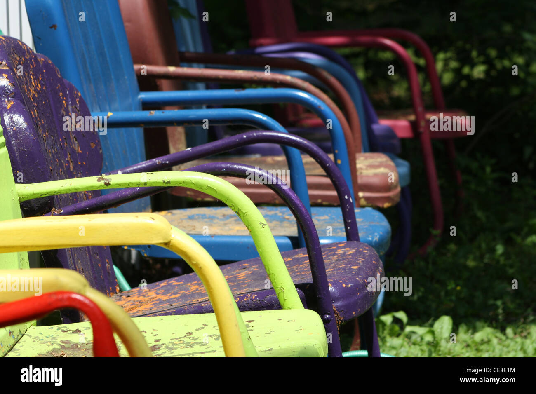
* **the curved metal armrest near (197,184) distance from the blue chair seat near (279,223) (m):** 0.5
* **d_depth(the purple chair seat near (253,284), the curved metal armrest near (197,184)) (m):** 0.2
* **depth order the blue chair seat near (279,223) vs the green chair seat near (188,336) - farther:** blue chair seat
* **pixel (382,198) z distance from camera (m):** 1.8
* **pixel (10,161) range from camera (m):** 1.2
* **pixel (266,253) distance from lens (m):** 1.2
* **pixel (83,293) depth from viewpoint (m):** 1.0
